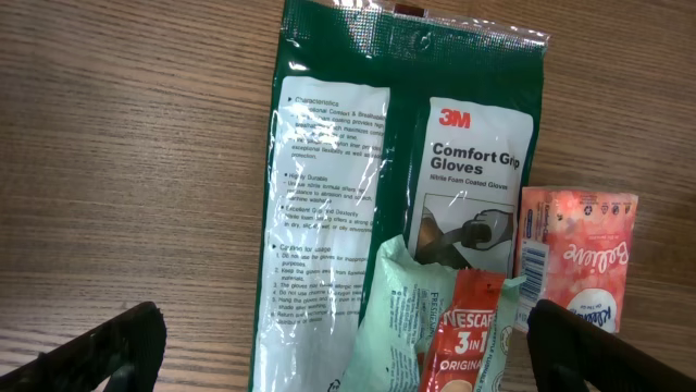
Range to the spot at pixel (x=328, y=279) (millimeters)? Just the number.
169
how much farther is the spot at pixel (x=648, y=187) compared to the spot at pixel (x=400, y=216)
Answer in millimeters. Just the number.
31
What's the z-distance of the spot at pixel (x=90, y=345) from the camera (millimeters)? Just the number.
69
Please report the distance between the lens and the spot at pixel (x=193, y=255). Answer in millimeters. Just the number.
173
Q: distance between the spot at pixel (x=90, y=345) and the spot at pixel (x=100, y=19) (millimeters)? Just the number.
157
